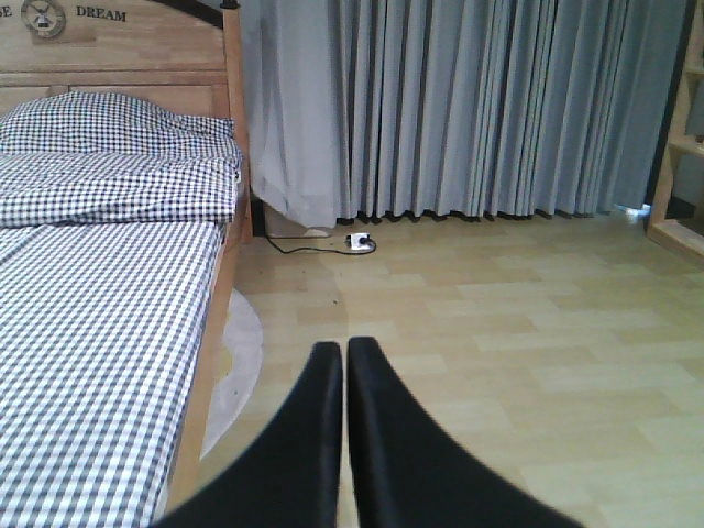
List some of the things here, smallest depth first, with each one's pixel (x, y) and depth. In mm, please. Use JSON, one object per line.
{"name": "white round rug", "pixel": [243, 330], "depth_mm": 1709}
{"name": "checkered pillow", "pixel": [74, 121], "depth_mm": 2048}
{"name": "wooden bed", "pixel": [178, 56], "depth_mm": 2252}
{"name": "wooden shelf", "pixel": [685, 237], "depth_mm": 2531}
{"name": "white power strip", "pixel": [360, 241], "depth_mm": 2592}
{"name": "gray curtain", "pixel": [370, 107], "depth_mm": 2636}

